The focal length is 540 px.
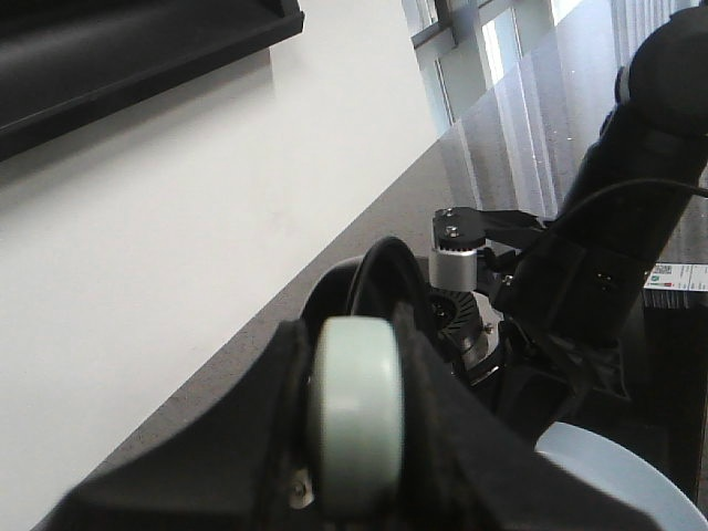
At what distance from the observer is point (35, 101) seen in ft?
1.469

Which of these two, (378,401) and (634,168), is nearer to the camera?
(378,401)

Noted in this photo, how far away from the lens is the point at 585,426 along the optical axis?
1.352 ft

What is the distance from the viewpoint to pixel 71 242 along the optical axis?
529 millimetres

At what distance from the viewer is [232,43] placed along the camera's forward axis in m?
0.606

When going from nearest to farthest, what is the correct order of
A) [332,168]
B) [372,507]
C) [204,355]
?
[372,507]
[204,355]
[332,168]

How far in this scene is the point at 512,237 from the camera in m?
0.296

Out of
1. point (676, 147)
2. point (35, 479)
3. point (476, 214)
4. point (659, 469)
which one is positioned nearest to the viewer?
point (676, 147)

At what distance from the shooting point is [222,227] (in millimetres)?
677

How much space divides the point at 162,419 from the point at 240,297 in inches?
6.80

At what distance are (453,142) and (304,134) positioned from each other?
0.430m

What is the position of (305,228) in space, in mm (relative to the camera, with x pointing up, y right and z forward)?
(18, -73, 803)

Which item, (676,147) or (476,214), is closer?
(676,147)

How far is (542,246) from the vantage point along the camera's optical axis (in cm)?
30.0

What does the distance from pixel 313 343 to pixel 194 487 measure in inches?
4.04

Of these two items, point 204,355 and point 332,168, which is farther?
point 332,168

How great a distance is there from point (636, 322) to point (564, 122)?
617 millimetres

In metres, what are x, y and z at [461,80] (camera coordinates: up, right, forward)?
(0.573, 0.382, 1.941)

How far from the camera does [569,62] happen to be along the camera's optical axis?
1.375m

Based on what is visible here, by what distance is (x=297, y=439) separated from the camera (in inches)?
3.70

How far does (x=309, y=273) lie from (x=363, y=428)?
0.704 metres

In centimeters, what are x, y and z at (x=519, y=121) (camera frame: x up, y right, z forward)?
(24.3, 33.4, 110.6)

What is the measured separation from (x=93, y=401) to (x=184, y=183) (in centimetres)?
25.1
